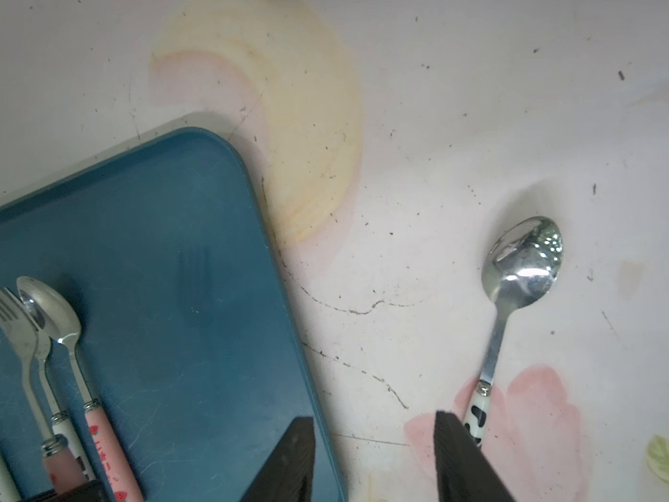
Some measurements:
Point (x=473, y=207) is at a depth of 17.2 centimetres.
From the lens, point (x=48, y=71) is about 24.1 centimetres away.
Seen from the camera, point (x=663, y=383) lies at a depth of 15.4 centimetres.
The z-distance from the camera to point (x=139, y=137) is 22.8 centimetres.
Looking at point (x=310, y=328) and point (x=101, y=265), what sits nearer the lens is point (x=310, y=328).
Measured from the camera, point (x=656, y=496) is 16.2 centimetres away.
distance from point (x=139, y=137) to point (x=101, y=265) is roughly 8.9 centimetres
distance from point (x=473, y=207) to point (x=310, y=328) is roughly 12.2 centimetres
